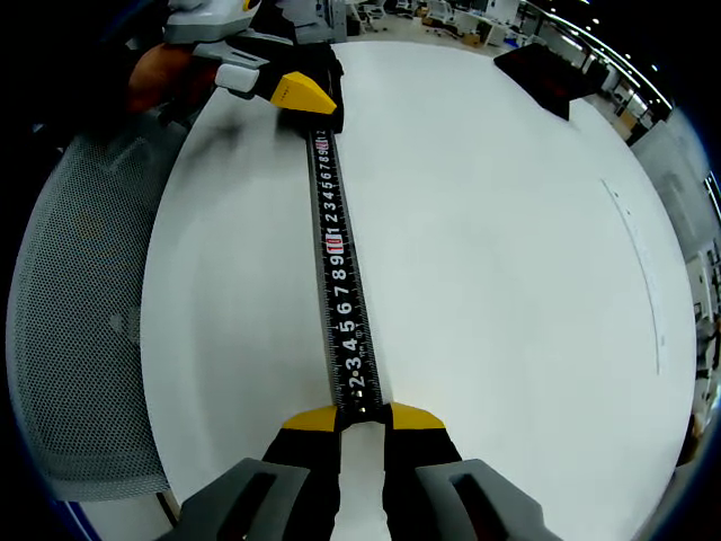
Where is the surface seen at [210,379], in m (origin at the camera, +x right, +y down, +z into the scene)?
(-0.103, 0.062, 0.129)

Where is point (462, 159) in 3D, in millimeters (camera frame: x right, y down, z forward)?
(88, -113, 176)

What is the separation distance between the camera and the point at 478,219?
0.520 feet

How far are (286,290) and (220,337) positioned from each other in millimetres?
58

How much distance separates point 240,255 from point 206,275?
1.26 inches

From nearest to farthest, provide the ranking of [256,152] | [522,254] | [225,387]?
1. [225,387]
2. [522,254]
3. [256,152]

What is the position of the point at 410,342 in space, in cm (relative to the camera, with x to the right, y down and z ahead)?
(2.8, 3.2, 13.6)

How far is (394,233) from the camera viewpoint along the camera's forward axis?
155mm

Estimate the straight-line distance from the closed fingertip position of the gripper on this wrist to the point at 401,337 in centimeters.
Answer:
3.9

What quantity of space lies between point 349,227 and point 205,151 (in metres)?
0.21

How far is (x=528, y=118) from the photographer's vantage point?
0.677 feet

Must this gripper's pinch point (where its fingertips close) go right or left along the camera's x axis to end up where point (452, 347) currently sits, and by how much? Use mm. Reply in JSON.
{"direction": "right", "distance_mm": 50}

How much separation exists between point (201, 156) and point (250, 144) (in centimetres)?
6.9

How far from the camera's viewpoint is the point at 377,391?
10.7 cm

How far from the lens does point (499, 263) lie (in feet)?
0.49

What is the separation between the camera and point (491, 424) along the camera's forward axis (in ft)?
0.39

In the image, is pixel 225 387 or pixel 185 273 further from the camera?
pixel 185 273

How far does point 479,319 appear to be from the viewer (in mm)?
139

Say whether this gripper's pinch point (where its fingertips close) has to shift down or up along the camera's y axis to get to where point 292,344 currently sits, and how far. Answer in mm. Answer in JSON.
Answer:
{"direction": "up", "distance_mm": 28}

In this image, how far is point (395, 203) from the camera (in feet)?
0.53

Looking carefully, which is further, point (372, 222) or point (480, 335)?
point (372, 222)

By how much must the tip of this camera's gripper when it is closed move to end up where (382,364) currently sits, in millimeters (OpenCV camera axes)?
(7, -17, 7)

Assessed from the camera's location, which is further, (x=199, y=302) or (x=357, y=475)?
(x=199, y=302)

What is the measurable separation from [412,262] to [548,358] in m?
0.12

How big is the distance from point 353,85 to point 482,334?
0.993ft

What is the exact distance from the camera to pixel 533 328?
0.14m

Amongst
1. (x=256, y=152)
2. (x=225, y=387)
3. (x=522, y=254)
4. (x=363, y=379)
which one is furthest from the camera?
(x=256, y=152)
